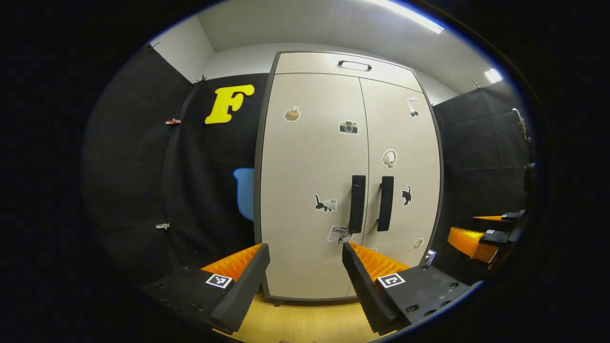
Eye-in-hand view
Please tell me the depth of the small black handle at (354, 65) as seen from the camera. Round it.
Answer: About 36 cm
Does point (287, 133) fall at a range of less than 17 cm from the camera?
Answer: No
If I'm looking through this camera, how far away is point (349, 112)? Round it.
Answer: About 35 cm
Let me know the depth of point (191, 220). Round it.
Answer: About 70 cm
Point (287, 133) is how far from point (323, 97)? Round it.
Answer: About 15 cm
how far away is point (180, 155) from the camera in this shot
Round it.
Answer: About 69 cm
